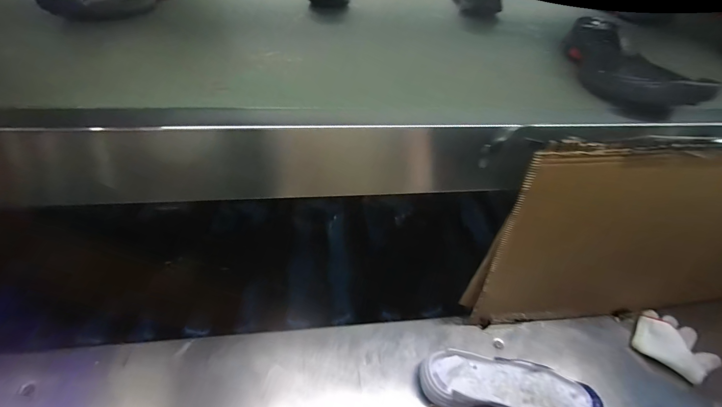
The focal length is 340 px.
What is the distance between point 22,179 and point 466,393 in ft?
2.27

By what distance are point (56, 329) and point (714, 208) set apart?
1.45 m

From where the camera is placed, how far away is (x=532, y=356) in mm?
620

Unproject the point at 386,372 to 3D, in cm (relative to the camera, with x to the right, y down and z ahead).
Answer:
(4.5, 28.9, 57.8)

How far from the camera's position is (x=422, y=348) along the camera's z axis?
0.61 metres

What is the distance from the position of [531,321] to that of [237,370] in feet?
1.84

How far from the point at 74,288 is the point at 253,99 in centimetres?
61.2

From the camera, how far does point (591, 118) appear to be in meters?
0.39

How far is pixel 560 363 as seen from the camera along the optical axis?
60.6cm

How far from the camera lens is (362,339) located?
620mm

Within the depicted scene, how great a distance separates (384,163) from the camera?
31.20 inches

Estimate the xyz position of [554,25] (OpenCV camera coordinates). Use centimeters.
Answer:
(40.8, -37.5, 71.0)

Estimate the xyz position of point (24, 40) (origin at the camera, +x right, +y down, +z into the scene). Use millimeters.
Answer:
(-516, -250, 532)

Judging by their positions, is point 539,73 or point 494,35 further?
point 494,35

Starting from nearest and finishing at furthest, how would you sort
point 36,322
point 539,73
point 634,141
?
point 634,141
point 539,73
point 36,322

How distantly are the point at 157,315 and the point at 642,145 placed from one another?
2.889ft

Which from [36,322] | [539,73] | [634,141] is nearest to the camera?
[634,141]

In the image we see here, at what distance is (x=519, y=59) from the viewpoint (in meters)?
0.58

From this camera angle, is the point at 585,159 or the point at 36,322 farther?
the point at 36,322

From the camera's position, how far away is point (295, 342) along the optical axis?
0.60 metres

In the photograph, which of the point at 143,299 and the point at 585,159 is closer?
the point at 585,159

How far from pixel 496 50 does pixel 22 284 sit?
99.4cm

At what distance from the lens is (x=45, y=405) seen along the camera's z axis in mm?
521
